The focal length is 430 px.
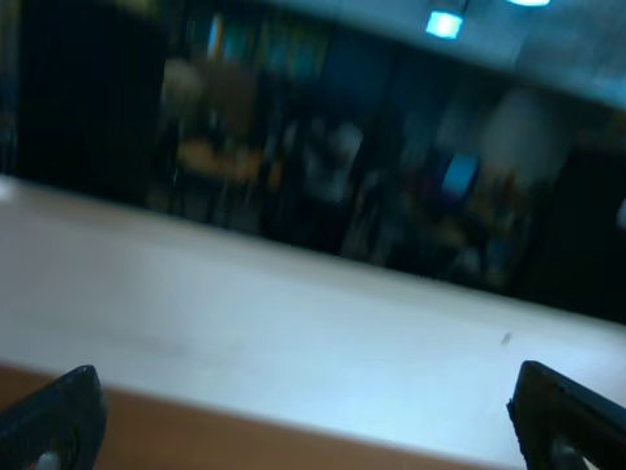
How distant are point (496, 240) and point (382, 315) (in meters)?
0.270

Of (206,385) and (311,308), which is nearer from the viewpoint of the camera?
(311,308)

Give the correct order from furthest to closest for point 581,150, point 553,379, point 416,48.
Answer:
point 581,150, point 416,48, point 553,379

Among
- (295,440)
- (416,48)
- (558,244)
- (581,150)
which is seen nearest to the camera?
(416,48)

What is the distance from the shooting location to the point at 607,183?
0.804 m

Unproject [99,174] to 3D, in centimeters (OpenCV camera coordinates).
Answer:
(-40.8, -11.6, 80.6)

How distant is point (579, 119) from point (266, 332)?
72.1 cm

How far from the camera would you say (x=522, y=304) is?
857 millimetres

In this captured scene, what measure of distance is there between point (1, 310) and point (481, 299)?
3.171 feet

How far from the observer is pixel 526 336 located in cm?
86.7

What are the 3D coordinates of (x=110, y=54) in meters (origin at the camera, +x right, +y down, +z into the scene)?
(-0.356, -0.317, 0.737)

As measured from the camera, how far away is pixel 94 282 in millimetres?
826

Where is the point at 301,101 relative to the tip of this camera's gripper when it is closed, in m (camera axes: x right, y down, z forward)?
(-0.019, -0.274, 0.667)

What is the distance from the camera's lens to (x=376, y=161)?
31.29 inches

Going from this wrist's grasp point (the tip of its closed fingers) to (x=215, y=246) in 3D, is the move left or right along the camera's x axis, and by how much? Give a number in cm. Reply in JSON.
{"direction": "left", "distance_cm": 18.4}

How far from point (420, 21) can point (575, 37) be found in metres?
0.281

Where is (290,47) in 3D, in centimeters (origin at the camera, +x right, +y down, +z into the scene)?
(-4.0, -32.6, 73.6)

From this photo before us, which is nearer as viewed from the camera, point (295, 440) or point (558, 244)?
point (558, 244)

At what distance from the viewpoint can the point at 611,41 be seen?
0.750 m

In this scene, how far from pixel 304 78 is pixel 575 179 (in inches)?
21.53

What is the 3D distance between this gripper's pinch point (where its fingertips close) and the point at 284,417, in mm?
921

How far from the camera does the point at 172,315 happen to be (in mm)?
851

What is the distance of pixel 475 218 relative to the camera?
827mm

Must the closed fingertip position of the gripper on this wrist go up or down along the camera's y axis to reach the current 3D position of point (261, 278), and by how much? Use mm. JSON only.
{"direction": "down", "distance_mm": 51}

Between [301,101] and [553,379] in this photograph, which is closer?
[553,379]

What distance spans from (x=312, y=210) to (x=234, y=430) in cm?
49.0

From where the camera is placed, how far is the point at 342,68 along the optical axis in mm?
747
